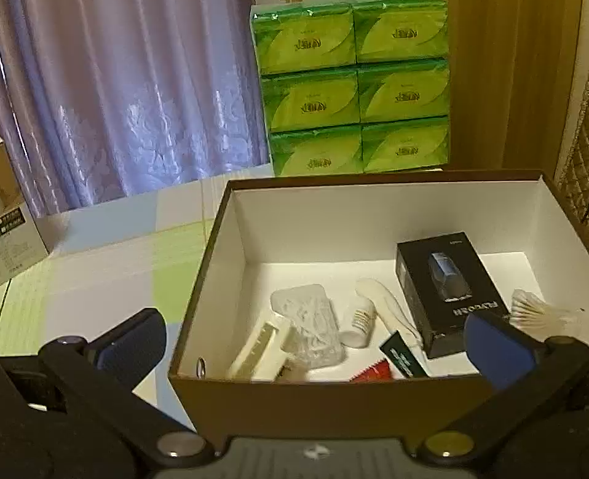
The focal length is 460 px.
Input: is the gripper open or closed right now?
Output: The gripper is open, with its two fingers spread wide apart.
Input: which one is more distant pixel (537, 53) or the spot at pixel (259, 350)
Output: pixel (537, 53)
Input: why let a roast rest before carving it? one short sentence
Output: Resting lets the juices settle back into the meat so fewer run out when you cut it.
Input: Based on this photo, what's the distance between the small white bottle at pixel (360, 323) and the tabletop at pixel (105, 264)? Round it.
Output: 34 cm
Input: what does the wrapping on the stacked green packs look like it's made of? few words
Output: thin, shiny plastic film
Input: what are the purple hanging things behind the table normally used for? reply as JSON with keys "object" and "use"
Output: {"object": "curtain", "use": "covering a window to block light and give privacy"}
